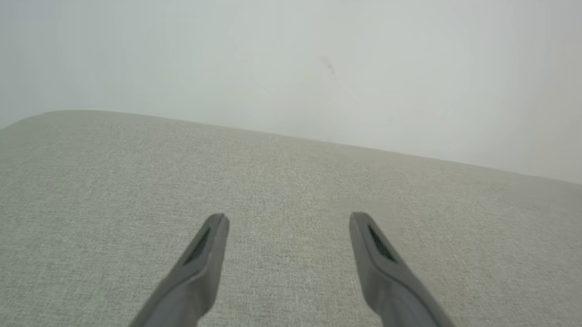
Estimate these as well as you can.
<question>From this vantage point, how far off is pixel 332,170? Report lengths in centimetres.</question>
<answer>About 35.3 cm.</answer>
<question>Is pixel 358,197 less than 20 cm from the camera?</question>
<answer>No.</answer>
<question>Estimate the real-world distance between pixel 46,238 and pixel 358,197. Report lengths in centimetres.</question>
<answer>The distance is about 26.3 cm.</answer>
